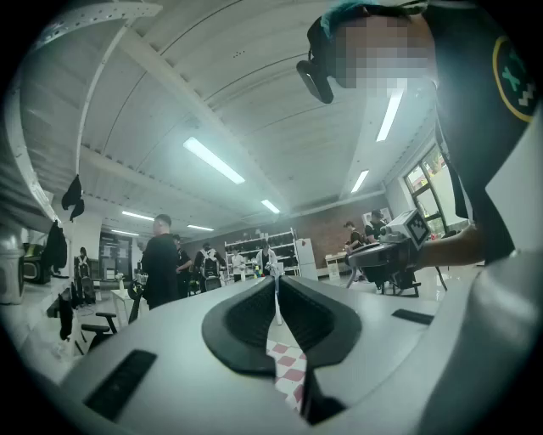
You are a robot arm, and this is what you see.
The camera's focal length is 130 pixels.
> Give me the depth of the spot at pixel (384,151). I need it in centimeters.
About 242.5 cm from the camera.
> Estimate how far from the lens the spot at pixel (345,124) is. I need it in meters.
That's 1.702 m.
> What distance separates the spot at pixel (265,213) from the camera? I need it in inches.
It's roughly 190.3 in from the lens.
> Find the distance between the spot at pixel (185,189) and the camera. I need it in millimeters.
Around 2504 mm.
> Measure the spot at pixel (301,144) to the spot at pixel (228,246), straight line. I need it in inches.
Roughly 169.0 in.
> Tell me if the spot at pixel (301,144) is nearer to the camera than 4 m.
yes
